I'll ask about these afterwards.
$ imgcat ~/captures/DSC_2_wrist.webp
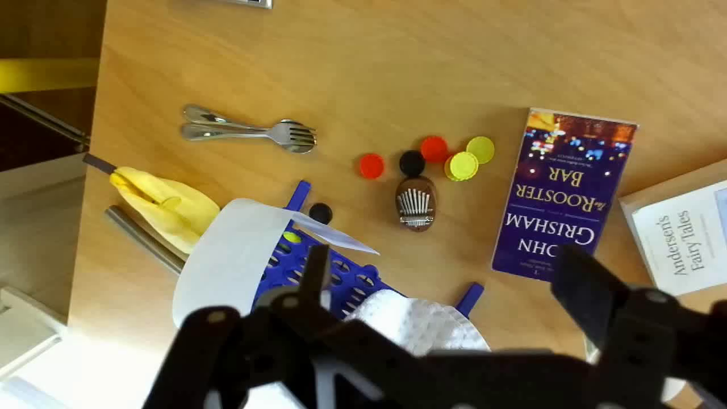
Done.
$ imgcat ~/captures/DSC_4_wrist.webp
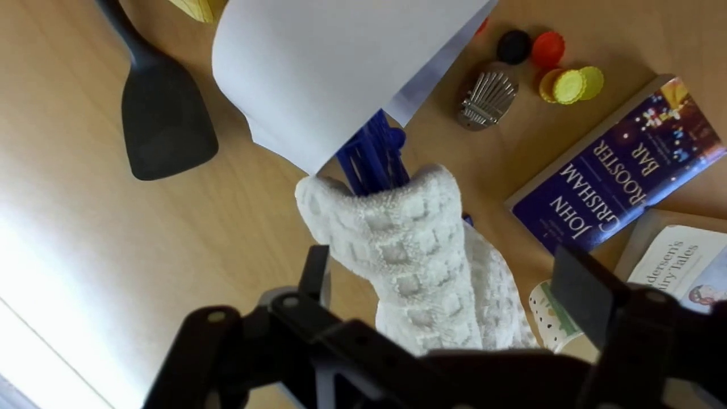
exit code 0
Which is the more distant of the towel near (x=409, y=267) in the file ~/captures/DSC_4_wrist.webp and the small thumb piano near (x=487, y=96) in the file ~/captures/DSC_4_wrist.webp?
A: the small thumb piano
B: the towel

A: the small thumb piano

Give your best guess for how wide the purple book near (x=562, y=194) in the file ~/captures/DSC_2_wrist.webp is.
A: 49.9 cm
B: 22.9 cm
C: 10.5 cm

C: 10.5 cm

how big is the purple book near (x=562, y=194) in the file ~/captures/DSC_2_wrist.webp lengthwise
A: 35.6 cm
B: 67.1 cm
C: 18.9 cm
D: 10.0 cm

C: 18.9 cm

